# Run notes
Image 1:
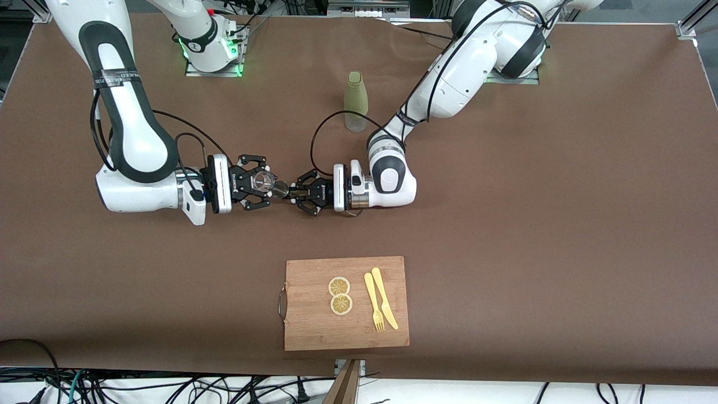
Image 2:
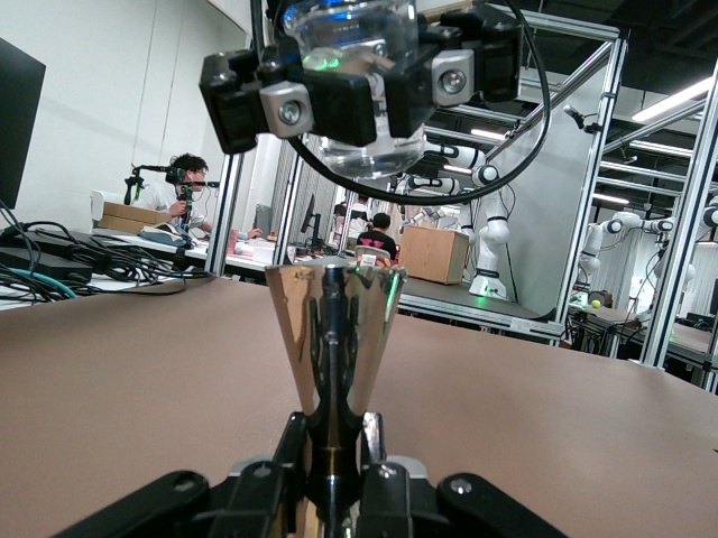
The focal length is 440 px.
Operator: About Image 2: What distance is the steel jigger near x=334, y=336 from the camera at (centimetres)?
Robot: 11.6 cm or so.
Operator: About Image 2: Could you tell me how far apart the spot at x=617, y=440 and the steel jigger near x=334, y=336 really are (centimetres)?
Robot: Somewhere around 54.2 cm.
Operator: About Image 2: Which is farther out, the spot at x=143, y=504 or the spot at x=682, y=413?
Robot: The spot at x=682, y=413 is deeper.
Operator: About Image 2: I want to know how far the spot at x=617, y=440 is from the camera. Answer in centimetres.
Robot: The depth is 51.8 cm.
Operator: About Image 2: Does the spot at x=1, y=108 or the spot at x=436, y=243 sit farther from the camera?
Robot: That would be the spot at x=436, y=243.
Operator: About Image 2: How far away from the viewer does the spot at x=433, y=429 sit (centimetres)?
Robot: Looks like 44.5 cm.
